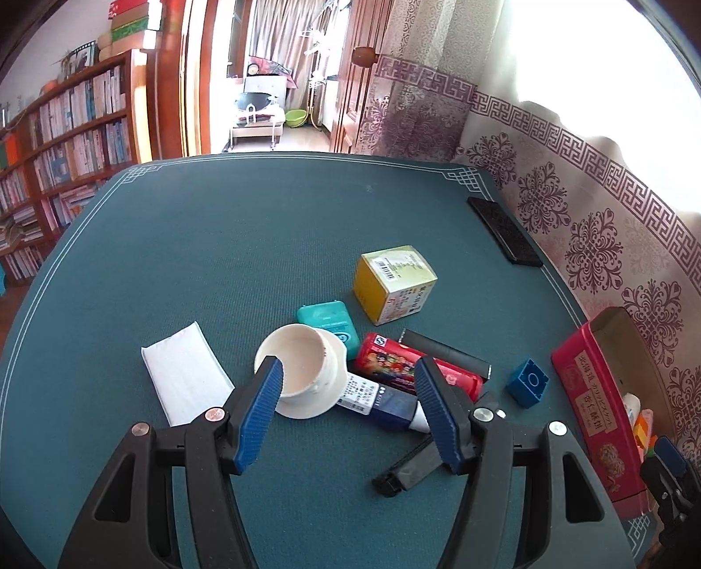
camera-nearest of point (186, 149) and point (463, 370)	point (463, 370)
point (318, 491) range from camera	132 mm
point (261, 99) distance from viewpoint	2236 mm
point (399, 202) distance to camera	385 mm
point (154, 141) distance from lens	882 mm
